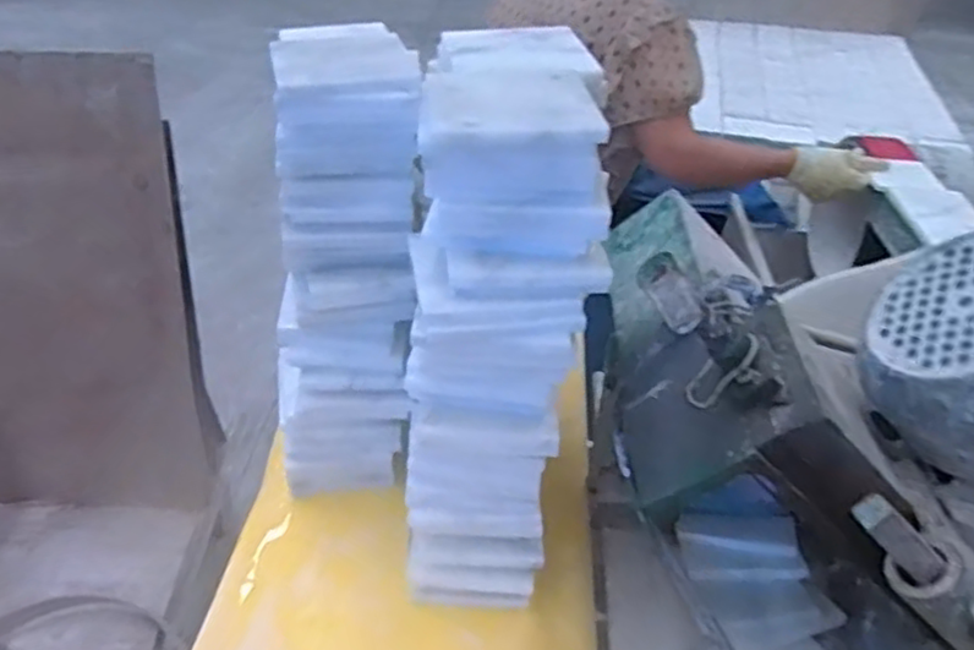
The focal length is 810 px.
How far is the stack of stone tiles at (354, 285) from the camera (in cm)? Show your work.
Edges: (345, 25), (360, 488)
True span ≈ 39.7 cm
Span in pixels = √((360 - 345)² + (488 - 25)²) = 463 px
Depth = focal length · true span / span in pixels = 810 · 39.7 / 463 = 69.5 cm
